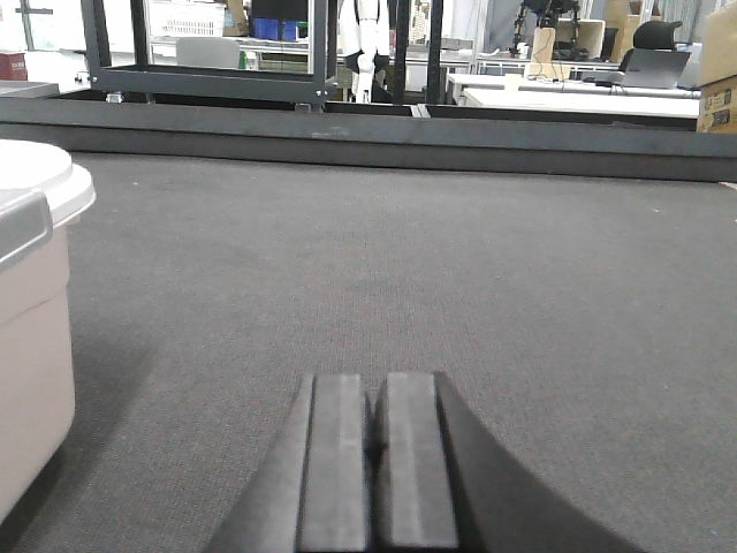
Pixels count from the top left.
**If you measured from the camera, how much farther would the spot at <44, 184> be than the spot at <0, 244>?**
32 millimetres

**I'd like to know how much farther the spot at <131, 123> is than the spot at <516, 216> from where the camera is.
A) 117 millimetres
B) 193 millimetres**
B) 193 millimetres

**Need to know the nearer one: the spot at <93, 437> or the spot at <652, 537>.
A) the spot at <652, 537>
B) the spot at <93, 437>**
A) the spot at <652, 537>

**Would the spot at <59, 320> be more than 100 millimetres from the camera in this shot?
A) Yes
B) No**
A) Yes

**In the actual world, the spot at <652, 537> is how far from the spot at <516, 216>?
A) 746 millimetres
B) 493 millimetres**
B) 493 millimetres

